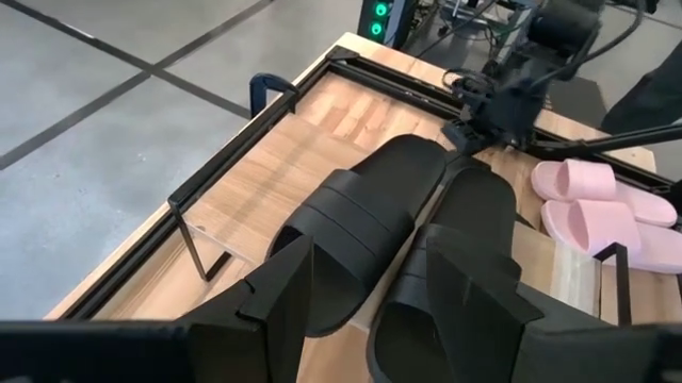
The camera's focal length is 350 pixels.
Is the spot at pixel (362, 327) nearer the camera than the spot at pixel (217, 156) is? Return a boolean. true
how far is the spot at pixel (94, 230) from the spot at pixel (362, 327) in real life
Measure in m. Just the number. 1.51
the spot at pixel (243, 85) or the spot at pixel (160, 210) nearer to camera spot at pixel (160, 210)
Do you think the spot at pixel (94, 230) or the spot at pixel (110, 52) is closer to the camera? spot at pixel (94, 230)
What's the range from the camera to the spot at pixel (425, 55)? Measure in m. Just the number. 2.39
